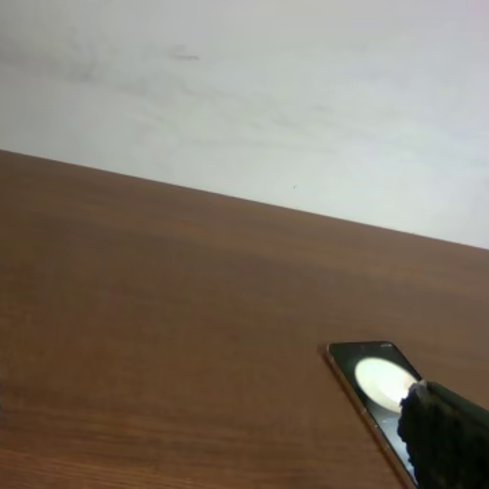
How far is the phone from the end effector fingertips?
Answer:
around 0.311m
